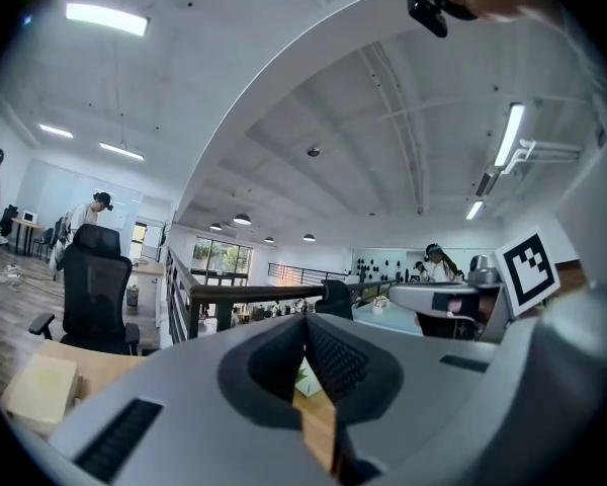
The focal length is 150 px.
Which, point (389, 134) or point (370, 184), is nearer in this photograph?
point (389, 134)

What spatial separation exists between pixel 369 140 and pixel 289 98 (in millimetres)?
1687

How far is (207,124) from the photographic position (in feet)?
7.738

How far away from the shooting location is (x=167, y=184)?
11.618ft

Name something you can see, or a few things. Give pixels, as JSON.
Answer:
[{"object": "plant", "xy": [300, 377]}]

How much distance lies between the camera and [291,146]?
3.063m

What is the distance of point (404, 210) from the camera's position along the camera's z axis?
16.703 ft

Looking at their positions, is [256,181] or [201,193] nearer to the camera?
[256,181]

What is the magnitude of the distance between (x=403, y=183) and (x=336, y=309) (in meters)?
4.182

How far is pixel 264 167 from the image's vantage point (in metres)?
3.865

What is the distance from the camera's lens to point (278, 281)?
6794 mm

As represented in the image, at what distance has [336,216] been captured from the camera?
21.379ft

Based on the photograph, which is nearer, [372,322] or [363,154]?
[372,322]

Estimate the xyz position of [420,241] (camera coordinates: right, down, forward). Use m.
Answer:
(4.102, -0.026, 4.645)

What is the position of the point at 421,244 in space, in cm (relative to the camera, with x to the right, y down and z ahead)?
(412.5, 8.0, 461.9)

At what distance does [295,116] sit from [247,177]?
2572mm

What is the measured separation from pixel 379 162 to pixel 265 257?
634.3 cm

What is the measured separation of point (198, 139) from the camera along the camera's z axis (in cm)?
274.9
